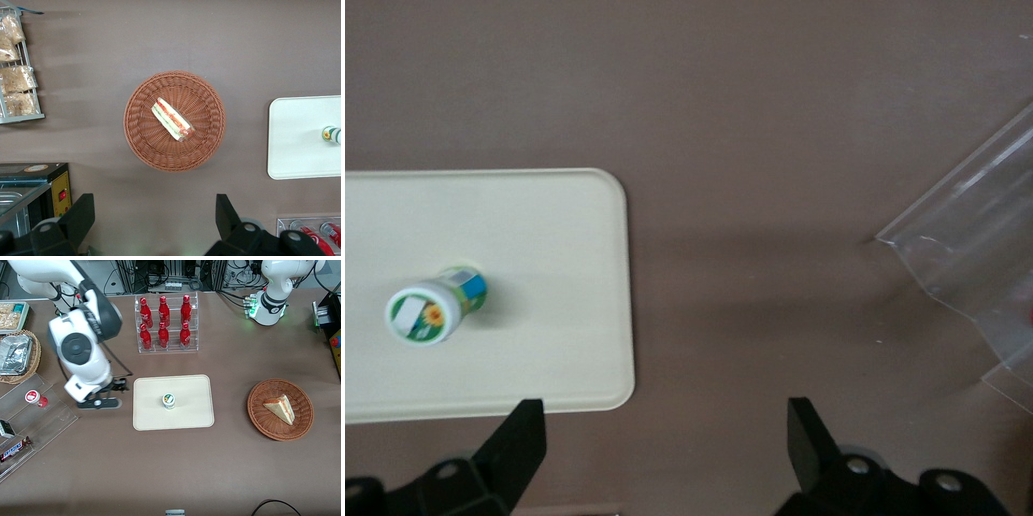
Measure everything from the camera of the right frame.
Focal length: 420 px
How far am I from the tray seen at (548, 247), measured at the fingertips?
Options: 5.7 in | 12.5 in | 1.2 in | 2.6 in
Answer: 12.5 in
